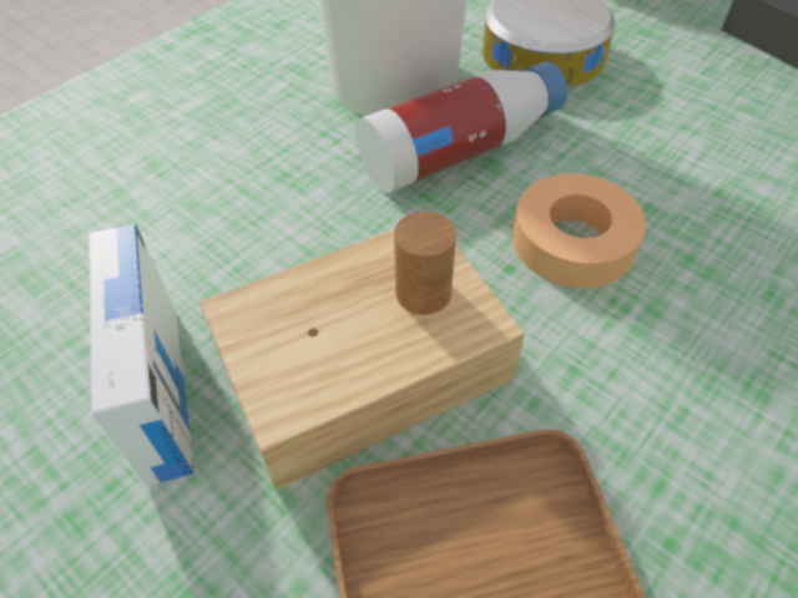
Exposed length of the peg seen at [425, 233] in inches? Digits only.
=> 1.5
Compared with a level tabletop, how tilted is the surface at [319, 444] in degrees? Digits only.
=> 90
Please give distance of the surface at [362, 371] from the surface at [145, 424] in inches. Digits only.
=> 3.2
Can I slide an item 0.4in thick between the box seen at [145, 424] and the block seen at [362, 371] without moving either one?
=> yep
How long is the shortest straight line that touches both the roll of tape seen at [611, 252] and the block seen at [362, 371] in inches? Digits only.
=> 1.7
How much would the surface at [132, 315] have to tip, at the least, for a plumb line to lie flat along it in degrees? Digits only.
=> 90
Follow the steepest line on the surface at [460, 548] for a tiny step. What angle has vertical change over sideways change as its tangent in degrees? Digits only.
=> 0
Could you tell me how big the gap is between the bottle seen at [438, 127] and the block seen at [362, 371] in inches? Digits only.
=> 1.8
